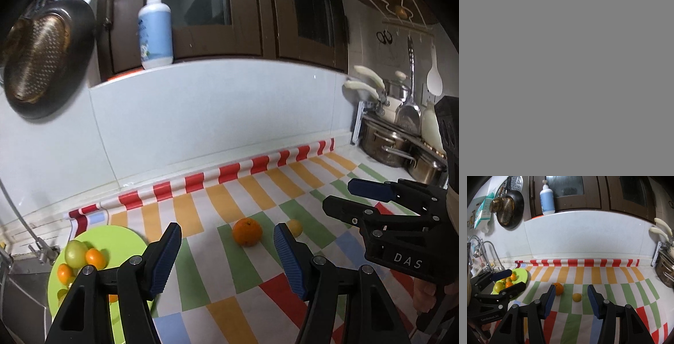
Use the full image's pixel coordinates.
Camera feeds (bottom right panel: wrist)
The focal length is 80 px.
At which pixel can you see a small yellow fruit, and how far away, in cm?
(576, 297), 21.7 cm

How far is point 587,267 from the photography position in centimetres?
36.5

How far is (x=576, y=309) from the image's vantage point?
0.20 meters

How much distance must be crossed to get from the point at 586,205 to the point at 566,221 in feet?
0.44

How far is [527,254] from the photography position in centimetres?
40.6

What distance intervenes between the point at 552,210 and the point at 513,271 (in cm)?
37.5

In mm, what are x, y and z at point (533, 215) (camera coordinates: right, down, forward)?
(-208, -268, 339)

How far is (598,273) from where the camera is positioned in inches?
12.59

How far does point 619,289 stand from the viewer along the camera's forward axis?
23.9 cm

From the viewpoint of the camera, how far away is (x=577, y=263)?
1.204 ft

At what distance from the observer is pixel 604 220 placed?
0.27 meters

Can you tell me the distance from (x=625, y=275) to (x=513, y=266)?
648mm

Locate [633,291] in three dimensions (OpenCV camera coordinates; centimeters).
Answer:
(22.4, 9.7, 21.4)

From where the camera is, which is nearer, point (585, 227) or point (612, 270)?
point (585, 227)

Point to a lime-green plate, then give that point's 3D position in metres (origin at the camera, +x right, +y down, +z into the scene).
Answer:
[522,274], at (-0.238, 0.047, 0.335)

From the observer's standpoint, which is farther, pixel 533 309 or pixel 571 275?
pixel 571 275

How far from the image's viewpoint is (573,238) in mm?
329

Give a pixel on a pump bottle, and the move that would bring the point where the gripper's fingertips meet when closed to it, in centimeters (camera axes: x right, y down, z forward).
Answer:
(547, 200), offset (-10.4, -31.0, 11.7)

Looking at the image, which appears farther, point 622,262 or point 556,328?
point 622,262

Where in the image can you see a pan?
[509,211]

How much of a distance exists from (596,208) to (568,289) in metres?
0.38
